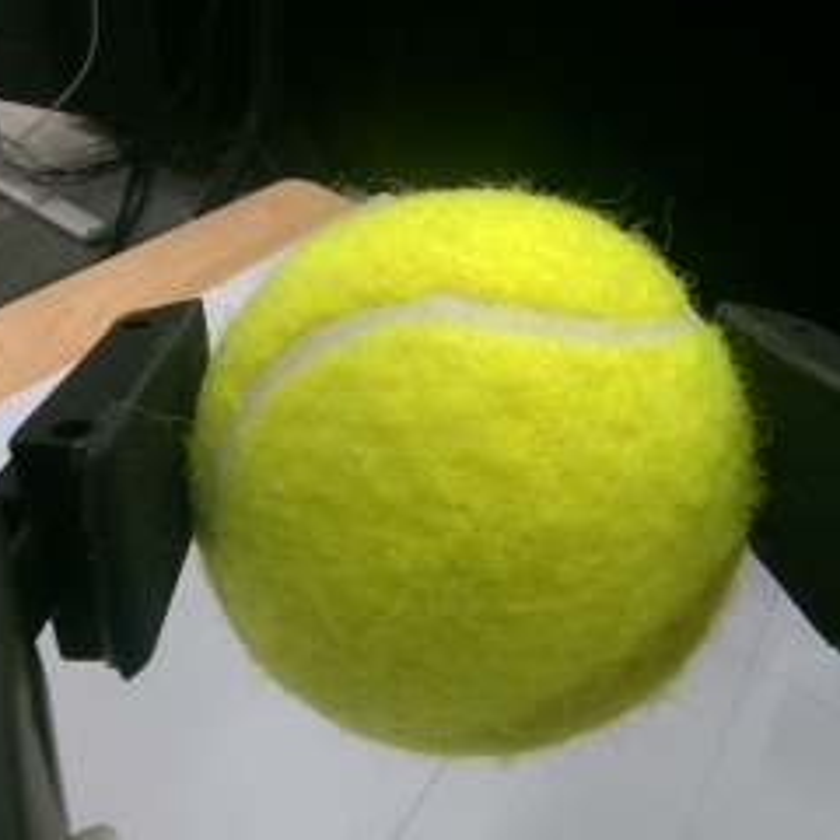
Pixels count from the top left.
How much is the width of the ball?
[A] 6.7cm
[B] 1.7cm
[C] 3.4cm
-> A
